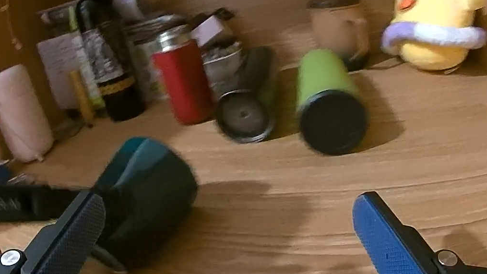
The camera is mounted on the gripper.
1. Which way should a wrist camera swing, left or right, to re-center its view from the tan mug at (338, 23) to the yellow plush chick at (433, 14)?
Right.
2. Which way should the tan mug at (338, 23) slide to get farther from the centre of the photo, left or right?
Right.
3. Someone meant to say 'the right one' of the yellow plush chick at (433, 14) and the cup at (149, 201), as the camera sees them, but said 'the left one' by mistake. Which did they intend, the yellow plush chick at (433, 14) or the cup at (149, 201)?
The yellow plush chick.
4. Counting pixel columns from the left edge, does the dark bottle at (108, 52) come after the middle column?
No.
5. Dragging both straight at the camera, does the red tumbler at (182, 80) reach it after the cup at (149, 201)?
Yes.
6. If this photo were turned upside down, which would then appear higher in it: the red tumbler at (182, 80) or the yellow plush chick at (433, 14)?
The red tumbler.
